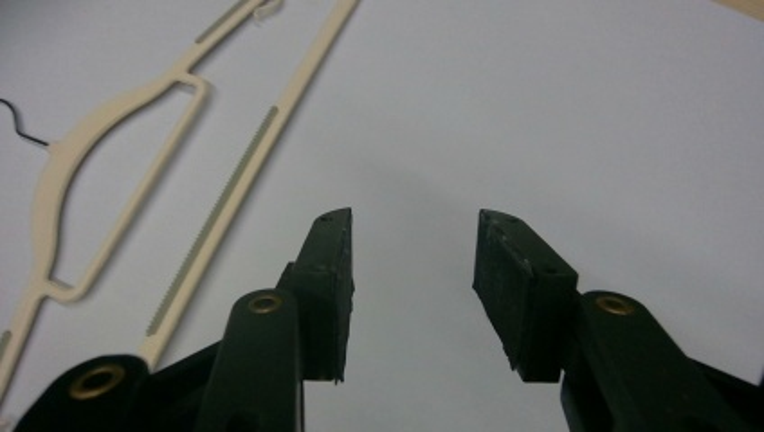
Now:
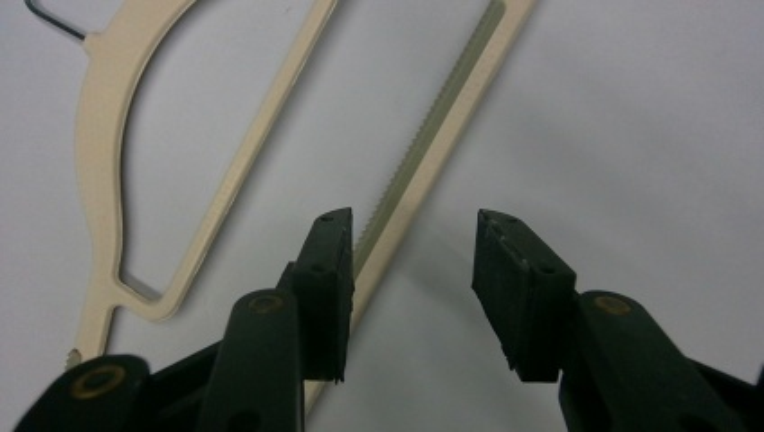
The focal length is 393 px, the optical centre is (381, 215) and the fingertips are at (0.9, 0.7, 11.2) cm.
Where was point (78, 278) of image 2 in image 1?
[17, 281]
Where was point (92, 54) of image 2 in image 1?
[52, 153]
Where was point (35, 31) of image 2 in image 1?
[17, 145]
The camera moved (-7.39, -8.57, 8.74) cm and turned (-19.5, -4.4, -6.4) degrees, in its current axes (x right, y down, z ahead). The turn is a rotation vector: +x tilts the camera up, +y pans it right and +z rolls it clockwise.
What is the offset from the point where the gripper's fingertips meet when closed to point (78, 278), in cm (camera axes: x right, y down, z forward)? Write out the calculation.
In image 1: (17, 281)
Lens distortion: small
Corrected for the turn = (17, 281) rotated by (19.5, 4.4, 6.4) degrees = (66, 108)
Disparity in y = 108 - 278 = -170 px
Pixels from centre = 108 - 215 = -107 px
Depth = (focal length * move down - pixels from centre * move ahead) / disparity = (393 * (-8.57) - (-107) * 8.74) / (-170) = (-3368.01 - (-935.18)) / (-170) = -2432.83 / (-170) = 14.3 cm
Right of the camera = (x - centre x) * depth / focal length = (78 - 381) * 14.3 / 393 = -11.0 cm
Down from the camera = (y - centre y) * depth / focal length = (278 - 215) * 14.3 / 393 = 2.3 cm
Offset = (right, down, depth) - fingertips = (-11.0, 2.3, 14.3) - (0.9, 0.7, 11.2) = (-11.9, 1.6, 3.1) cm
Between the fingers? no
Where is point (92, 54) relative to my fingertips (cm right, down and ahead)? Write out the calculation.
In image 1: (52, 153)
Lens distortion: small
Corrected for the turn = (52, 153) rotated by (19.5, 4.4, 6.4) degrees = (78, -28)
Disparity in y = -28 - 54 = -82 px
Pixels from centre = -28 - 215 = -243 px
Depth = (focal length * move down - pixels from centre * move ahead) / disparity = (393 * (-8.57) - (-243) * 8.74) / (-82) = (-3368.01 - (-2123.82)) / (-82) = -1244.19 / (-82) = 15.2 cm
Right of the camera = (x - centre x) * depth / focal length = (92 - 381) * 15.2 / 393 = -11.2 cm
Down from the camera = (y - centre y) * depth / focal length = (54 - 215) * 15.2 / 393 = -6.2 cm
Offset = (right, down, depth) - fingertips = (-11.2, -6.2, 15.2) - (0.9, 0.7, 11.2) = (-12.1, -6.9, 4.0) cm
Between the fingers? no
